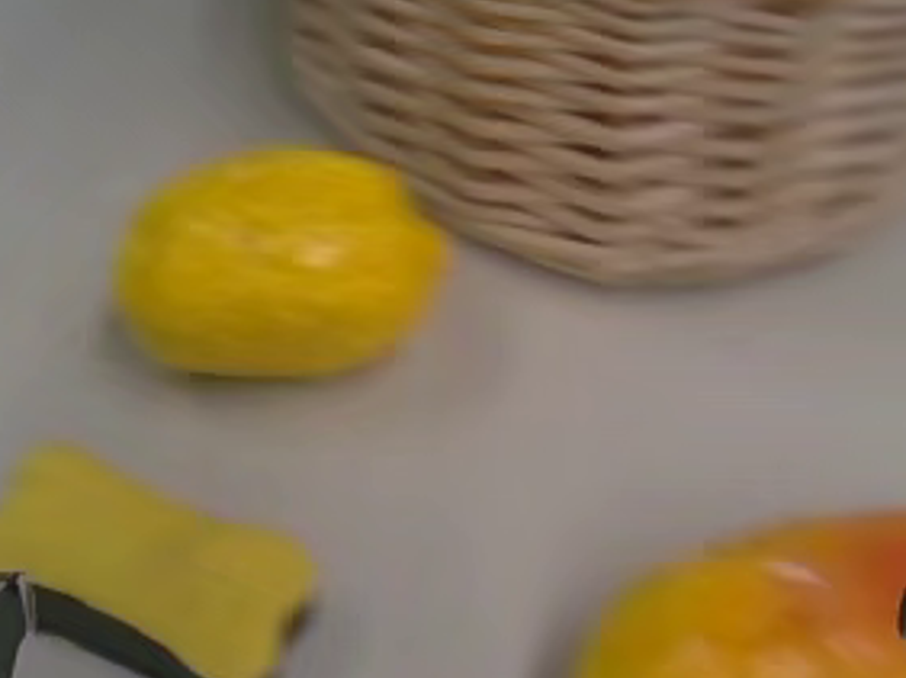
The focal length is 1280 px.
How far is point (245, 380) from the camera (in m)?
0.316
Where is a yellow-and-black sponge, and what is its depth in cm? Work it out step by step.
Location: (191, 599)
Opposite edges: (0, 501), (287, 645)
Size in pixels = sqrt((287 - 0)^2 + (645 - 501)^2) = 321 px
Real size ≈ 6.7 cm
Depth = focal length * real size / size in pixels = 1280 * 6.7 / 321 = 26.7 cm
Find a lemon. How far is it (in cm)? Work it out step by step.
Location: (284, 261)
Opposite edges: (120, 263), (444, 263)
Size in pixels = 444 - 120 = 324 px
Real size ≈ 7.2 cm
Depth = focal length * real size / size in pixels = 1280 * 7.2 / 324 = 28.4 cm
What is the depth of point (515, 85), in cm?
29.3
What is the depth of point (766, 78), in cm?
27.1
